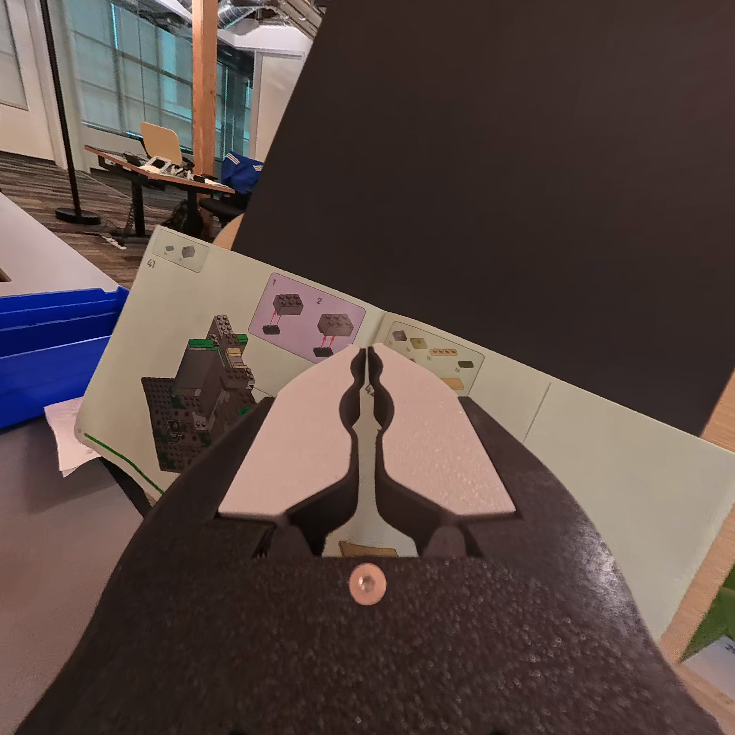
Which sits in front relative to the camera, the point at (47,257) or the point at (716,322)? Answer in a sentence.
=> The point at (716,322) is the nearer one.
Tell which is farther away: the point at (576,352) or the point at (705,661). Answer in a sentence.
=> I think the point at (705,661).
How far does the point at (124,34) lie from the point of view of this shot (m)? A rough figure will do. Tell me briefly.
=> Somewhere near 4.71 m.
